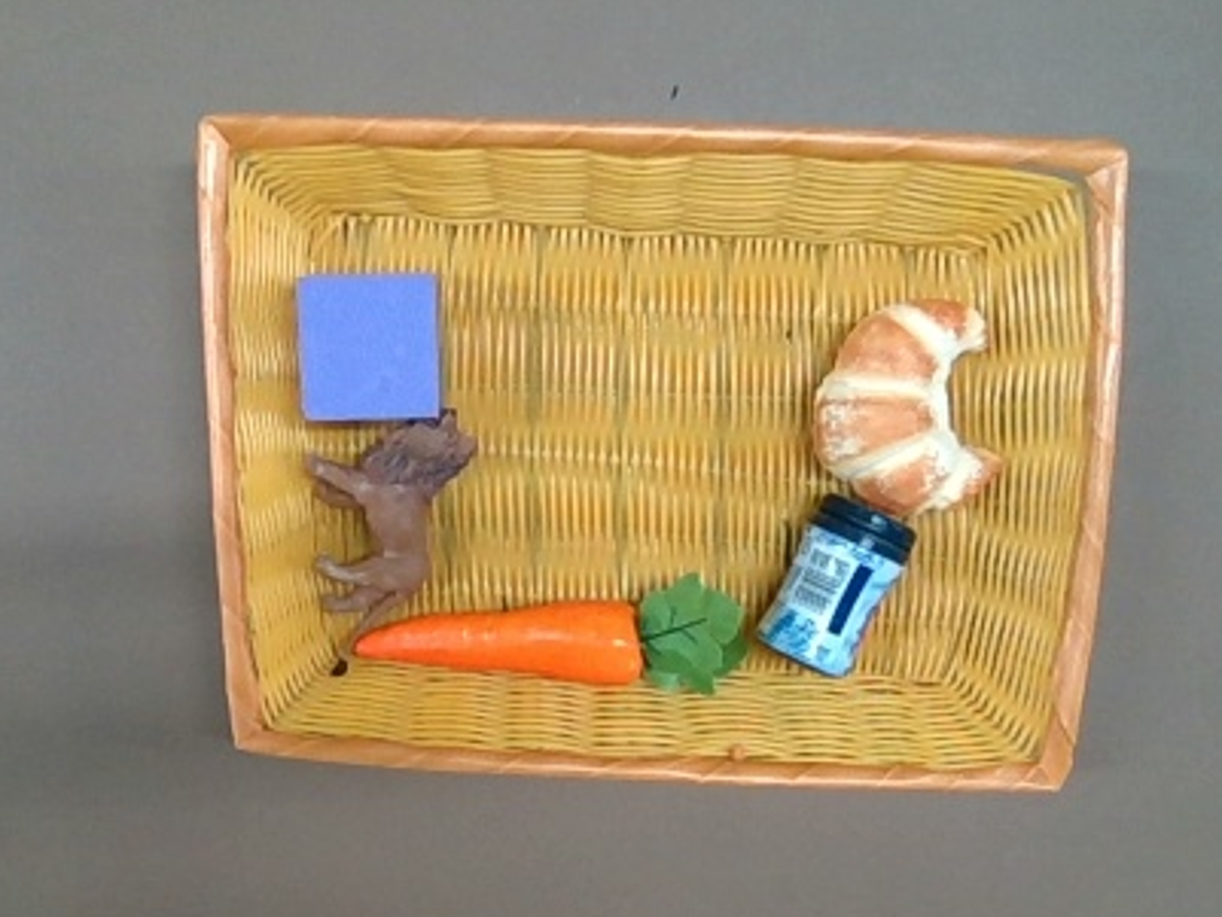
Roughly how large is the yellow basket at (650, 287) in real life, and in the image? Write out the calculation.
Actual size ~ 39.6 cm
Edge pixels: (211, 437), (1110, 467)
Size in the image = sqrt((1110 - 211)**2 + (467 - 437)**2) = 900 px
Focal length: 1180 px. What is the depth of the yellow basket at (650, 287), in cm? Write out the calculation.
Distance = focal length * actual size / size in the image = 1180 * 39.6 / 900 = 51.9 cm
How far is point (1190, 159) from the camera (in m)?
0.548
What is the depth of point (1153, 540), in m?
0.583
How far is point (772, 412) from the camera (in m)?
0.573
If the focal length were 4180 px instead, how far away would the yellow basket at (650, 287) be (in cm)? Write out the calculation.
Distance = focal length * actual size / size in the image = 4180 * 39.6 / 900 = 183.9 cm
